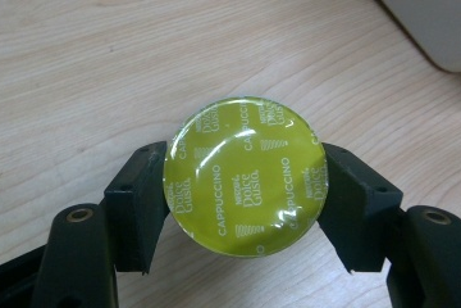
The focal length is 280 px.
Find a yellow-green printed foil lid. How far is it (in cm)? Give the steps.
Pixel: (245, 176)
Opposite edges: (164, 177), (325, 177)
Apparent size = 325 − 164 = 161 px
Real size ≈ 4.6 cm
Depth = focal length × real size ÷ apparent size = 280 × 4.6 ÷ 161 = 8.0 cm
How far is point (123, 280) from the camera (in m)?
0.135
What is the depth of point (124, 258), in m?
0.073
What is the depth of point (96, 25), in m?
0.185
